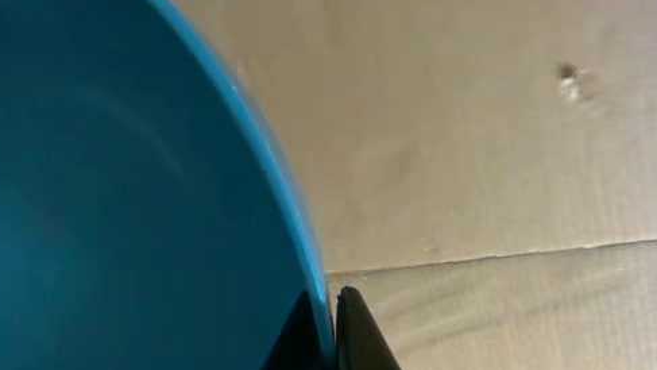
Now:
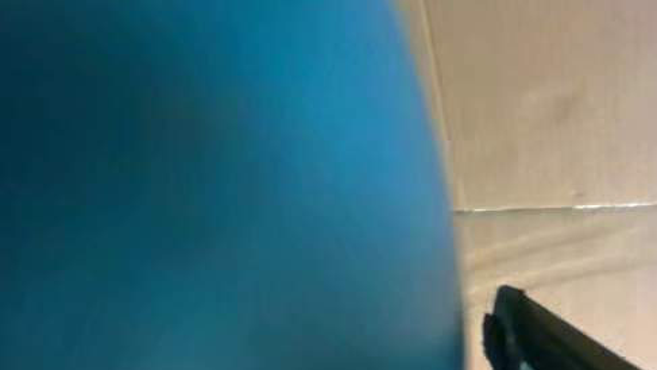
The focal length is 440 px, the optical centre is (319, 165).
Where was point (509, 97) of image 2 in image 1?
[344, 152]
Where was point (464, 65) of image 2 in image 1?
[293, 120]
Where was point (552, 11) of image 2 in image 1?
[369, 57]
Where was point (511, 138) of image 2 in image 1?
[355, 195]
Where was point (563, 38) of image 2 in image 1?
[386, 86]
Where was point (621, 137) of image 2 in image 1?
[463, 188]
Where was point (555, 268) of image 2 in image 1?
[425, 329]
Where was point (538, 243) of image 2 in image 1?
[404, 305]
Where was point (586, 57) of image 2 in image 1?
[412, 105]
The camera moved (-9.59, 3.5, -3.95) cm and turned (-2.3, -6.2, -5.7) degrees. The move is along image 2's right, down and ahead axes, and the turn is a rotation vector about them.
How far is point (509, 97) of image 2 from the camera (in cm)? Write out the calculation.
Same point in image 1: (344, 152)
Lens distortion: small
With the camera's turn undone = (344, 152) rotated by (2.3, 6.2, 5.7) degrees = (394, 139)
Disparity in x = 394 - 509 = -115 px
Pixels from centre = 394 - 319 = 75 px
Depth = (focal length · move right - pixels from centre · move ahead) / disparity = (440 · (-9.59) - 75 · (-3.95)) / (-115) = (-4219.6 - (-296.25)) / (-115) = -3923.35 / (-115) = 34.1 cm
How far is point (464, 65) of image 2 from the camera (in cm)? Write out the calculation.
Same point in image 1: (293, 120)
Lens distortion: small
With the camera's turn undone = (293, 120) rotated by (2.3, 6.2, 5.7) degrees = (346, 102)
Disparity in x = 346 - 464 = -118 px
Pixels from centre = 346 - 319 = 27 px
Depth = (focal length · move right - pixels from centre · move ahead) / disparity = (440 · (-9.59) - 27 · (-3.95)) / (-118) = (-4219.6 - (-106.65)) / (-118) = -4112.95 / (-118) = 34.9 cm
